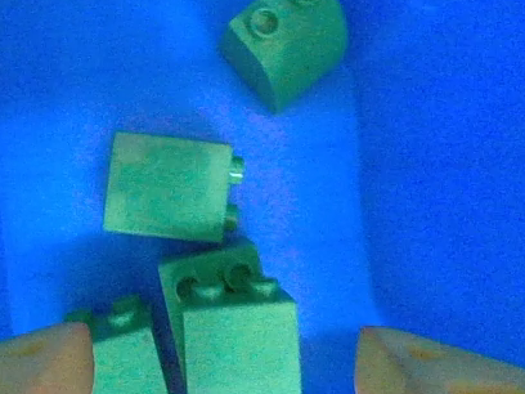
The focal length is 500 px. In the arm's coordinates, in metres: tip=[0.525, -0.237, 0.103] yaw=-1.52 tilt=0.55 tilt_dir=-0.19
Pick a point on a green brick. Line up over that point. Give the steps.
Green brick: pixel (169, 182)
Going straight down, the gripper lands at: (202, 305)
Error right in the picture ≈ -0.008 m
Error up in the picture ≈ 0.033 m
Picture right, in the arm's axes = (cos(yaw), sin(yaw)) = (cos(-1.52), sin(-1.52)) = (0.051, -0.999)
Picture up, in the arm's axes = (-sin(yaw), cos(yaw)) = (0.999, 0.051)
Move = error right × picture right + error up × picture up = -0.008 × (0.051, -0.999) + 0.033 × (0.999, 0.051) = (0.033, 0.010) m
Target = tip + move = (0.525, -0.237) + (0.033, 0.010) = (0.558, -0.227) m
Distance to move = √(0.033² + 0.010²) = 0.034 m
Lined up already (within 0.02 m)? 0.034 ≥ 0.02, so no
